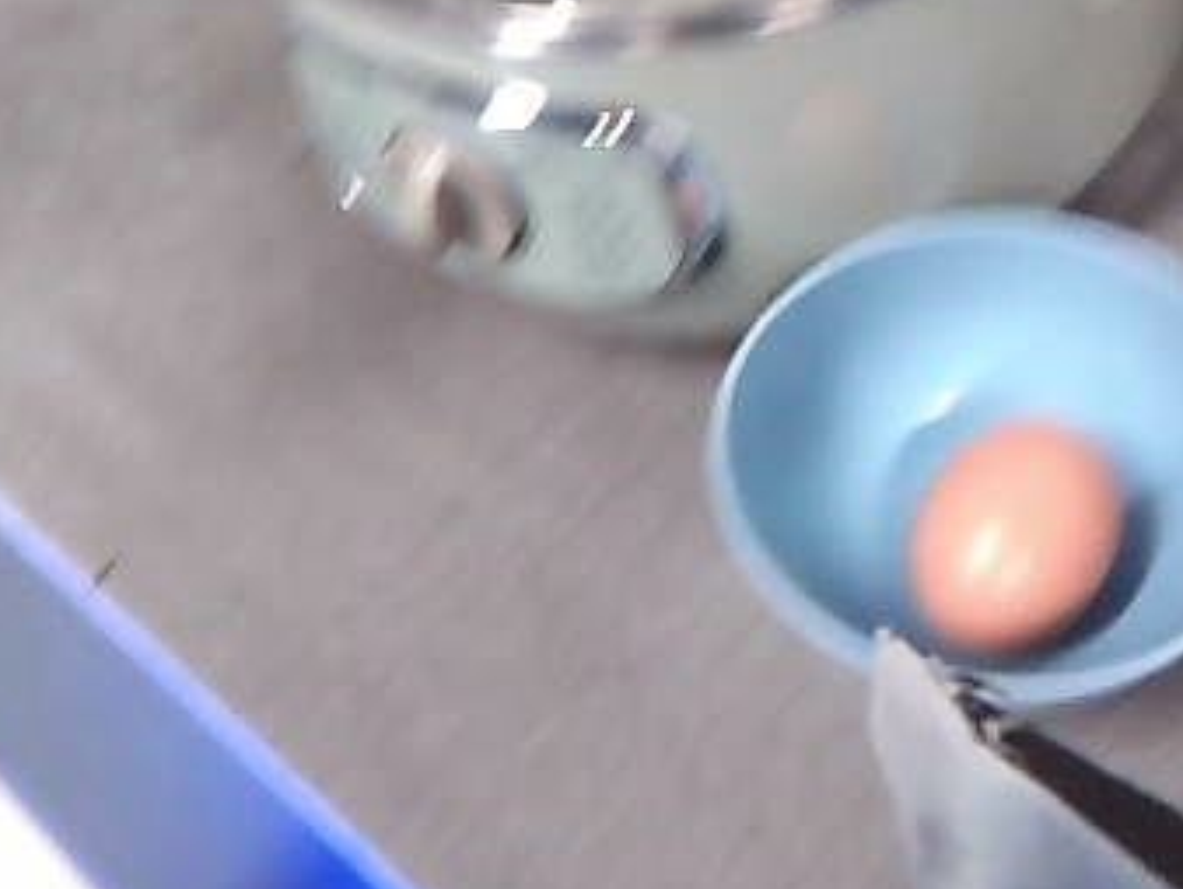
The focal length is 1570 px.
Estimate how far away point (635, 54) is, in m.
0.33
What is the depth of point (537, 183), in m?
0.36
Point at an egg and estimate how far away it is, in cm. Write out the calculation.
Position in the image: (1016, 537)
Opposite edges: (957, 652), (1069, 427)
Span in the image = sqrt((1069 - 957)^2 + (652 - 427)^2) = 251 px
Real span: about 5.8 cm
Distance from the camera = focal length * real span / span in the image = 1570 * 5.8 / 251 = 36.3 cm
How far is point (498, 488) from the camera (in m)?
0.44
